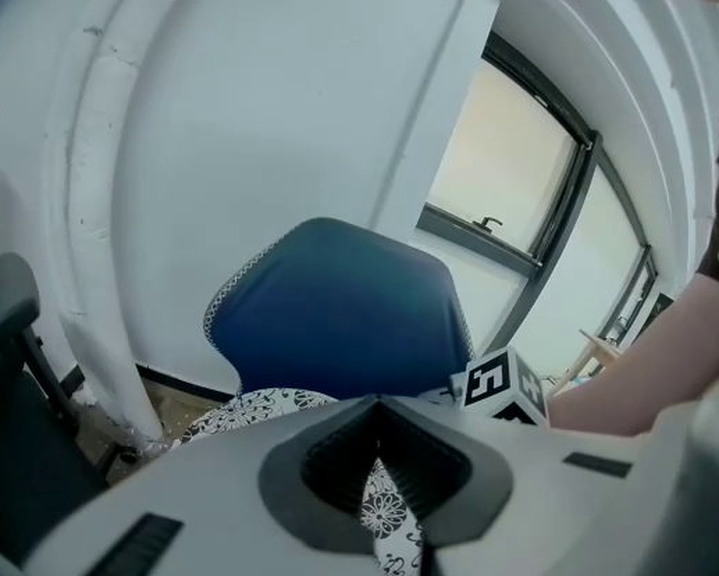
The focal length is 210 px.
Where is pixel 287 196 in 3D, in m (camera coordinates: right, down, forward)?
(-0.170, -0.212, 0.458)

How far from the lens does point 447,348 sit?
35.1 centimetres

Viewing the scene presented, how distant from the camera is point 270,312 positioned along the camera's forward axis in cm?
32.6

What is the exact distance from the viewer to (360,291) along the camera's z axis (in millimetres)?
339

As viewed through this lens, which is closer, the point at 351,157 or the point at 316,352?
the point at 316,352

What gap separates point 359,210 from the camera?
1.596 ft

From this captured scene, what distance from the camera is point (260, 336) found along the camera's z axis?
1.096ft

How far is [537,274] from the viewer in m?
0.924

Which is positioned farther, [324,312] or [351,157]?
[351,157]

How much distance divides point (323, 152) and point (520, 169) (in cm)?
94.0

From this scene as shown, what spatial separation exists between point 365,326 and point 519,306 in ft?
3.641

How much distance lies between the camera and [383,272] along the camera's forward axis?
0.343 m

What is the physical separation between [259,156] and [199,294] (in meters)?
0.416

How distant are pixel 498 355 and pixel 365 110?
0.525m

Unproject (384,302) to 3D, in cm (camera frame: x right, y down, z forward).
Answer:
(4.1, 2.4, 34.4)

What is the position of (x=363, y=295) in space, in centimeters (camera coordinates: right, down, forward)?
(0.7, 1.2, 34.0)

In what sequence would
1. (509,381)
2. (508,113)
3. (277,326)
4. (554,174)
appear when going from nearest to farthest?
(509,381) → (277,326) → (508,113) → (554,174)

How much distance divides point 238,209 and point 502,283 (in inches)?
46.70

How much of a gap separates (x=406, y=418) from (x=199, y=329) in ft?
2.440

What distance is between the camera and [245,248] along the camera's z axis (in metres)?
0.499

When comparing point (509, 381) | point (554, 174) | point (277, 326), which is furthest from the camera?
point (554, 174)

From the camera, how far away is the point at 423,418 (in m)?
0.080

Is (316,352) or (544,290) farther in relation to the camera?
(544,290)
